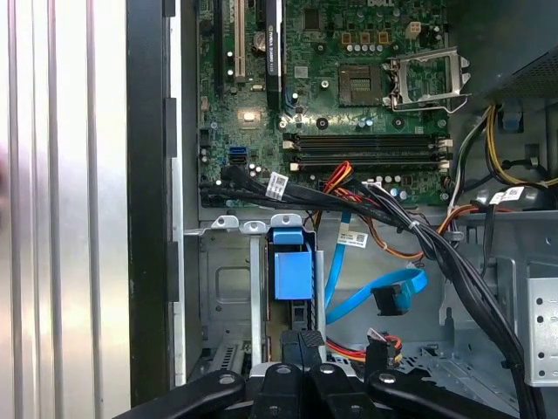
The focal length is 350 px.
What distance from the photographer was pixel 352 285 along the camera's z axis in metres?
0.351

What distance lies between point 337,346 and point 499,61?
25.6cm

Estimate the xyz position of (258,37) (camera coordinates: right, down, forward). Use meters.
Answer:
(-0.018, -0.169, 0.329)

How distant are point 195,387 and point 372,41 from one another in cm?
34.5

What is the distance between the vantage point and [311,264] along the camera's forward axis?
19.8cm

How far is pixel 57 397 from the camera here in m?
0.345

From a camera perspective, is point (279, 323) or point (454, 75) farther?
point (454, 75)

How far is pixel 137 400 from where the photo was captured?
0.571 feet

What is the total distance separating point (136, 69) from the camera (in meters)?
0.178

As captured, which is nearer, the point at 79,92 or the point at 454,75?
the point at 454,75

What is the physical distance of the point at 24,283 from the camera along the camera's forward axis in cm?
34.7

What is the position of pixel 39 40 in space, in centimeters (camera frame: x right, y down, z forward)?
(-24.4, -17.8, 35.2)

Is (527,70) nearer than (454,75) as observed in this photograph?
Yes

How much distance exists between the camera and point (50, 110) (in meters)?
0.351

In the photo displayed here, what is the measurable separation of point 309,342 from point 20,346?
34.5cm

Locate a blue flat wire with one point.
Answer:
(384, 291)

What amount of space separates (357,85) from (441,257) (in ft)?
0.594

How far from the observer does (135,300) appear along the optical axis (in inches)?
6.90
